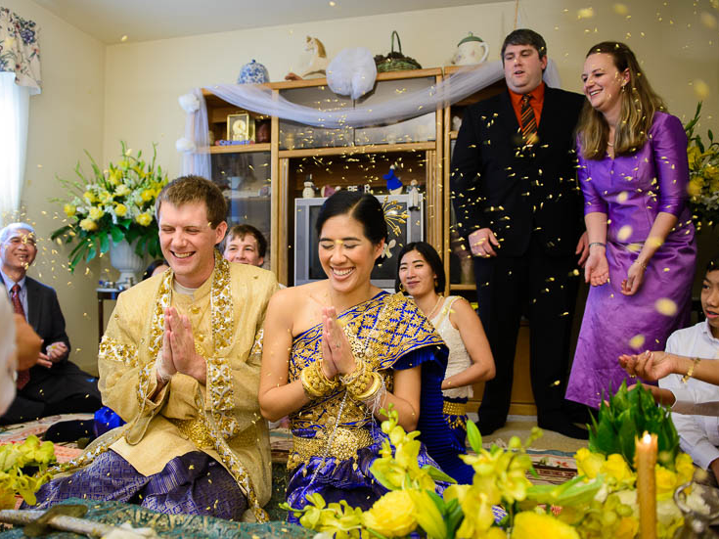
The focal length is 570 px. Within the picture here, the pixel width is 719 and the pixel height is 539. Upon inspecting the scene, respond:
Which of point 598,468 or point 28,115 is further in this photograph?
point 28,115

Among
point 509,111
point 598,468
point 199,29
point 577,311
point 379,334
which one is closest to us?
point 598,468

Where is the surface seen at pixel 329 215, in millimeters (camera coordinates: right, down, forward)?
(-89, -157, 1658)

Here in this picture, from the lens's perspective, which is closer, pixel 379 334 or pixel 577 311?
pixel 379 334

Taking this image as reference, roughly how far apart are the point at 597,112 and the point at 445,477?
7.97 ft

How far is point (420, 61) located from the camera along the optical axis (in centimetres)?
481

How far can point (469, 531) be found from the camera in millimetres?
523

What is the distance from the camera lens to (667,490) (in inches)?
25.9

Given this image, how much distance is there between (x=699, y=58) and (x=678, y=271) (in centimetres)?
254

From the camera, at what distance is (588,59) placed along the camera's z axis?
259 centimetres

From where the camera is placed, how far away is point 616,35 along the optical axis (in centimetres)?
442

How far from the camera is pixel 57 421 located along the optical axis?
11.3 ft

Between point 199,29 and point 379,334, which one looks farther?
point 199,29

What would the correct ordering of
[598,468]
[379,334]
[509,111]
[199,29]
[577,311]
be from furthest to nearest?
[199,29], [577,311], [509,111], [379,334], [598,468]

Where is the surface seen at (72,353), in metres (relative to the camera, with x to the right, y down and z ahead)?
(-2.52, 0.74, 4.95)

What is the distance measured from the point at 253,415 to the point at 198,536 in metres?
1.03

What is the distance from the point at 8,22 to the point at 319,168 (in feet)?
8.53

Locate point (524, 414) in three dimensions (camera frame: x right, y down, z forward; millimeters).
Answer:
(1110, 973, 3860)

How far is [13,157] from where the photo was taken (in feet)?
14.3

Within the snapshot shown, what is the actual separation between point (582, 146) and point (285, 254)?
2.66m

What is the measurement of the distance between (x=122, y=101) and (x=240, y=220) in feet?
6.25

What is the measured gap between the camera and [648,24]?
14.3 ft

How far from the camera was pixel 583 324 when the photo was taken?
110 inches
